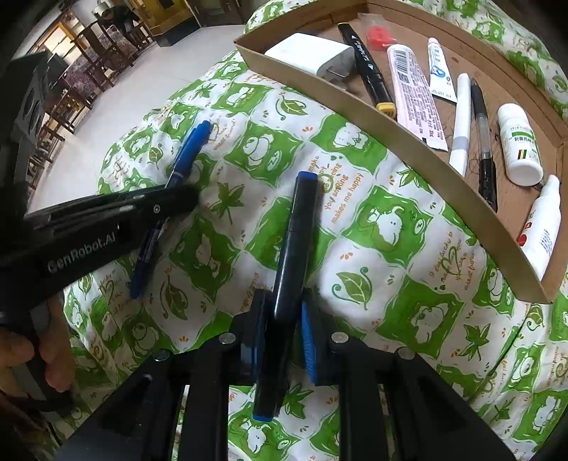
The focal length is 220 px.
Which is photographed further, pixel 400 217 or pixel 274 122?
pixel 274 122

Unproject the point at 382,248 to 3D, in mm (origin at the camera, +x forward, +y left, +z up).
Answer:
(106, -52, -5)

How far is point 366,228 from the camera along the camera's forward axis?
0.364ft

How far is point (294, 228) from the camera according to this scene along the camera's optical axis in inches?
4.31

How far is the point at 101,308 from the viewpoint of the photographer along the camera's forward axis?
0.121 m

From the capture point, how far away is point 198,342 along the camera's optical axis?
0.112 metres

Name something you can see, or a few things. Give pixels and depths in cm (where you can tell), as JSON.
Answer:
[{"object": "dark blue-capped marker", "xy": [295, 245], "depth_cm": 10.8}, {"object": "cardboard tray", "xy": [408, 142]}]

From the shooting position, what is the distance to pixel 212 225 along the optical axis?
12.5cm

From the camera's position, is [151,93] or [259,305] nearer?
[259,305]

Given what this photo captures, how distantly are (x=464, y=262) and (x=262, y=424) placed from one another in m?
0.153

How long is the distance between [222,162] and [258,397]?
142mm

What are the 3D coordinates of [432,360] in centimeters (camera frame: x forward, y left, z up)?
(8.8, -8.4, -6.8)

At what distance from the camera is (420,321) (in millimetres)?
95

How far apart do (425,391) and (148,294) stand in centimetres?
15.7

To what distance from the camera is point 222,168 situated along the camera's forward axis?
0.133 m

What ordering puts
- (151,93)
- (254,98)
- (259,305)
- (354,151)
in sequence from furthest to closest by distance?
1. (151,93)
2. (254,98)
3. (354,151)
4. (259,305)

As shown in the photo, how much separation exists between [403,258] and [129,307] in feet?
0.587

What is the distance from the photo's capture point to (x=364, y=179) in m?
0.116
